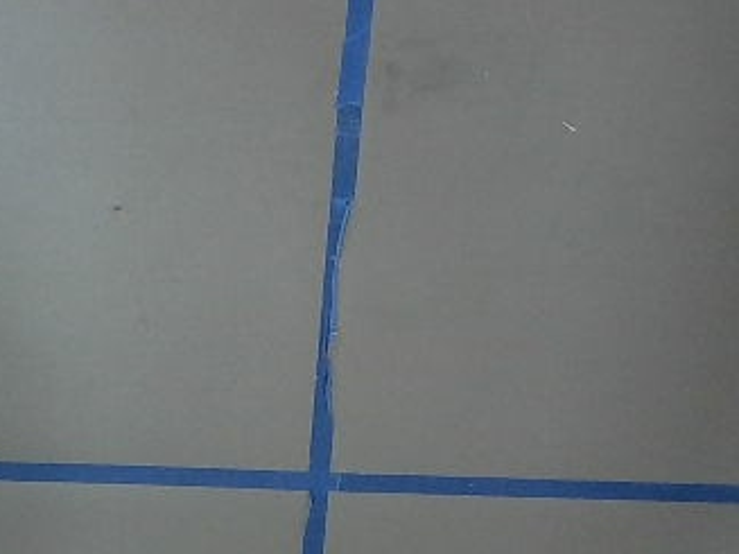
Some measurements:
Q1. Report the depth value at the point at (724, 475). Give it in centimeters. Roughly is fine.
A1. Approx. 50cm.

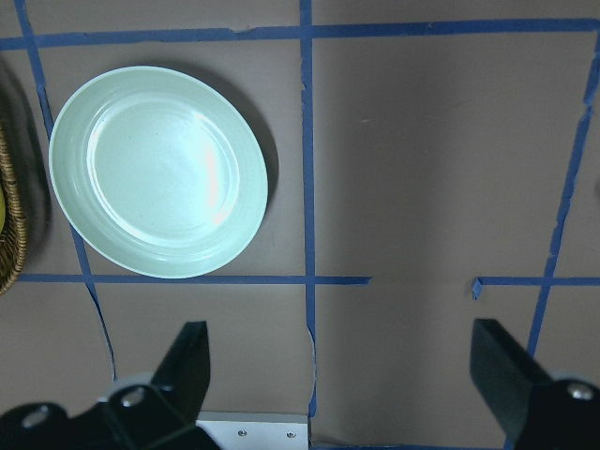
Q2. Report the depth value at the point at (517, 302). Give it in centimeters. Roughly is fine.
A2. Approx. 45cm.

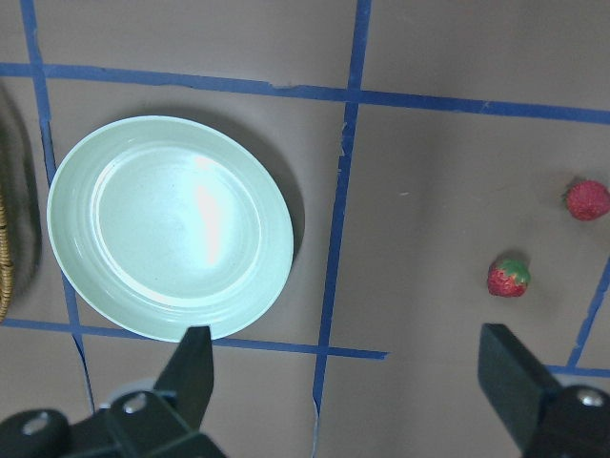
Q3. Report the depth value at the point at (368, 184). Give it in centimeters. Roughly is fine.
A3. Approx. 36cm.

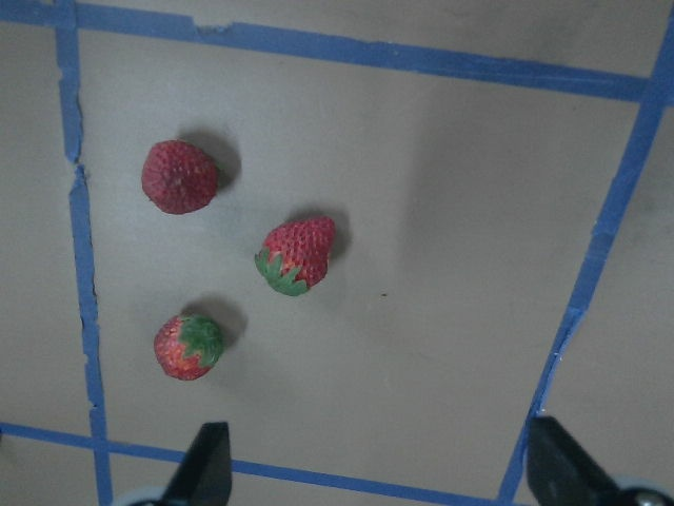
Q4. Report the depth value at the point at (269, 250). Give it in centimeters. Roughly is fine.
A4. Approx. 21cm.

